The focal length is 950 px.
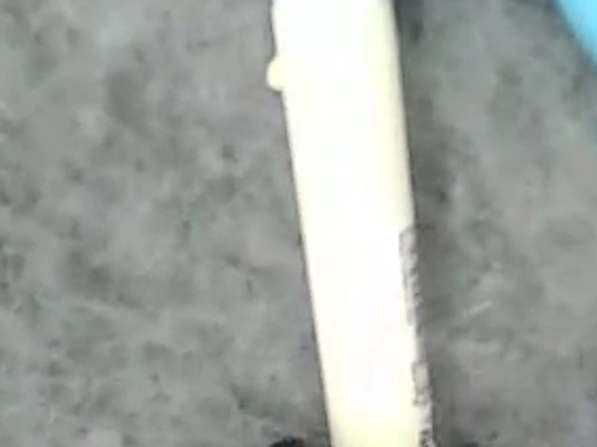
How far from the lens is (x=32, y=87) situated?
0.362 feet

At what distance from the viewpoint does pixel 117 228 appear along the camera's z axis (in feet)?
0.374

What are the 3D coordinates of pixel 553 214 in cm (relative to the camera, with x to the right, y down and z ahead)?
(3.0, -0.1, 11.2)

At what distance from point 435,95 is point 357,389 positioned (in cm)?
3.5

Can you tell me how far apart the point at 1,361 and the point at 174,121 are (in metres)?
0.037

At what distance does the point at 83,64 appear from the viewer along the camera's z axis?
11.0 cm

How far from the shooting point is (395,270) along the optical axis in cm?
10.5

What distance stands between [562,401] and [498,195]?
0.029 meters

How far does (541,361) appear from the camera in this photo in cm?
11.7

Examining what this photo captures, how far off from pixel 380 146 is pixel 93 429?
52mm

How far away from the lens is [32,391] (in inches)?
4.69

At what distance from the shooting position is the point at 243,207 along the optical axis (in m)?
0.113

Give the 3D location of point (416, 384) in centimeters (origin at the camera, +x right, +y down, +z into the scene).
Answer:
(1.4, 1.9, 10.9)

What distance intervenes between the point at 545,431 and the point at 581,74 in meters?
0.045

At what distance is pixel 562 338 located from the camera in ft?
0.380

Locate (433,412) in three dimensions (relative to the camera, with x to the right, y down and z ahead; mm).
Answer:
(17, 24, 118)

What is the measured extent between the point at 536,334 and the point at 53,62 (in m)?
0.064

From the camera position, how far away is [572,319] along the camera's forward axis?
0.378 feet
